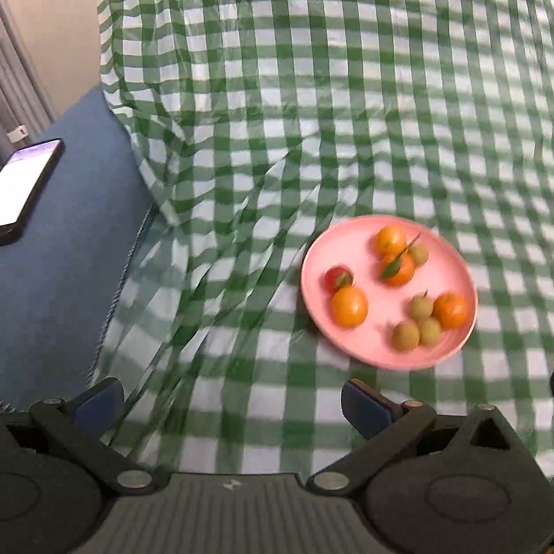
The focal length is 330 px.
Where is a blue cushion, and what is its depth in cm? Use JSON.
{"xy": [27, 336], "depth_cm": 22.3}
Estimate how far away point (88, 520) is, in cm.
4.4
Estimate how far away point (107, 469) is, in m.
0.061
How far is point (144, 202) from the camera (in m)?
0.396
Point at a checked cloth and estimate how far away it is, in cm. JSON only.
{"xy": [277, 120], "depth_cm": 50.1}
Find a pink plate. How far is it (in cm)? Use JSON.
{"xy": [344, 244], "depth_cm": 37.1}
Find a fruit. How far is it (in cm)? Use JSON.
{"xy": [349, 303], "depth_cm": 30.6}
